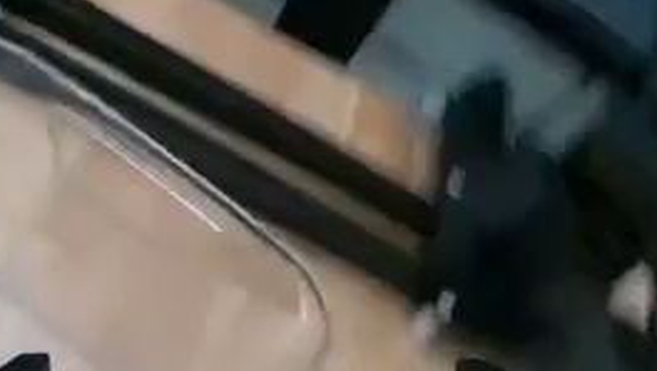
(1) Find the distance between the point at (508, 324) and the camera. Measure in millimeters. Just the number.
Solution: 457
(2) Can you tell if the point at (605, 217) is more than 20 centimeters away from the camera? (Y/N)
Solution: Y.
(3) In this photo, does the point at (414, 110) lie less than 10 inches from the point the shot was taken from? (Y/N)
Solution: N.
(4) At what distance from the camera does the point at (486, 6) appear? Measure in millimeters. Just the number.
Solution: 766
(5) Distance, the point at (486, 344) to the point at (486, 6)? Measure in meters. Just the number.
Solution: 0.396
